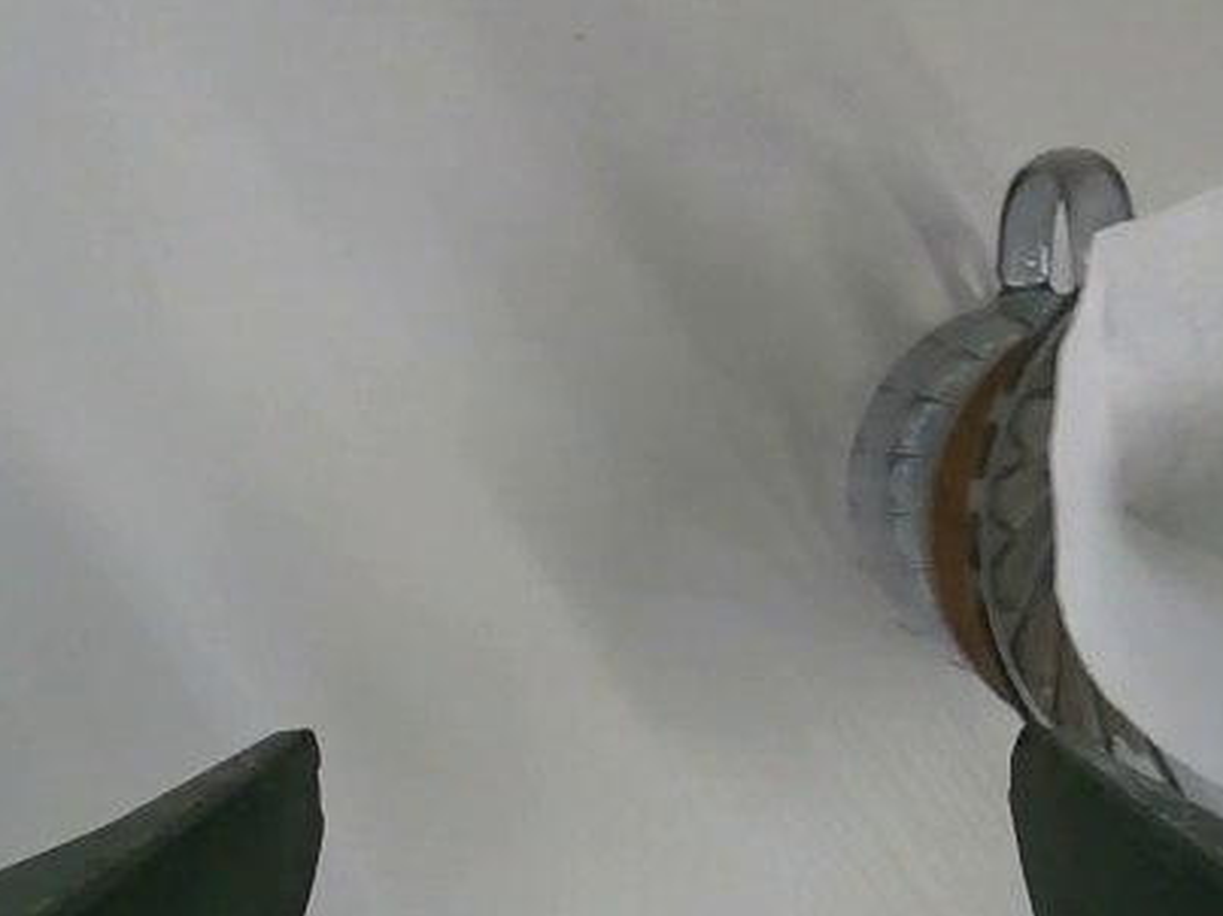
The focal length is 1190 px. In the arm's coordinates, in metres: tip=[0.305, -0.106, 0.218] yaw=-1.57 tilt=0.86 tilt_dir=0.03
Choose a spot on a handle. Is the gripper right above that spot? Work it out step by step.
Handle: pixel (1027, 238)
Going straight down, the gripper lands at: (693, 653)
Gap right in the picture ≈ 0.095 m
Gap up in the picture ≈ 0.118 m
Picture right, in the arm's axes = (cos(yaw), sin(yaw)) = (cos(-1.57), sin(-1.57)) = (0.001, -1.000)
Picture up, in the arm's axes = (-sin(yaw), cos(yaw)) = (1.000, 0.001)
Move = gap right · picture right + gap up · picture up = 0.095 · (0.001, -1.000) + 0.118 · (1.000, 0.001) = (0.118, -0.095) m
Goal = tip + move = (0.305, -0.106) + (0.118, -0.095) = (0.423, -0.201) m
Length of the move = √(0.118² + (-0.095)²) = 0.151 m
Lined up (within 0.02 m)? 0.151 ≥ 0.02, so no
